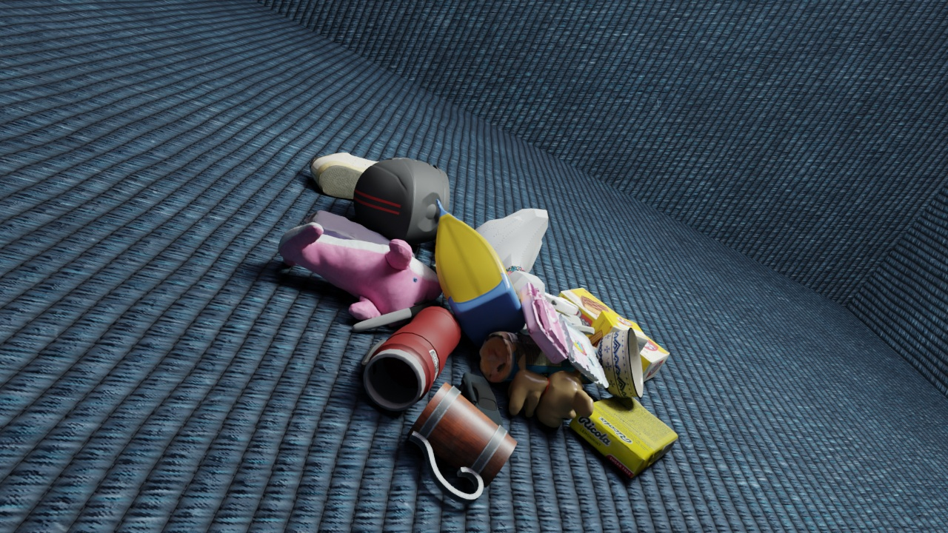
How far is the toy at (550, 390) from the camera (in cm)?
99.1
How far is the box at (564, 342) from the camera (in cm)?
105.5
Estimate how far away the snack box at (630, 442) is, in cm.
106.3
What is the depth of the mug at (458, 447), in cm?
80.1
